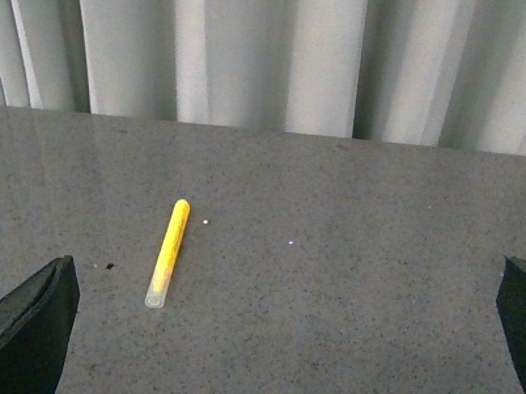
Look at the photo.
relative position of the yellow-green pen near (155, 297) wrt fingertips in gripper coords
In cm, please.

The fingertips need to go 7.3 cm to the left, 23.1 cm down and 23.5 cm forward.

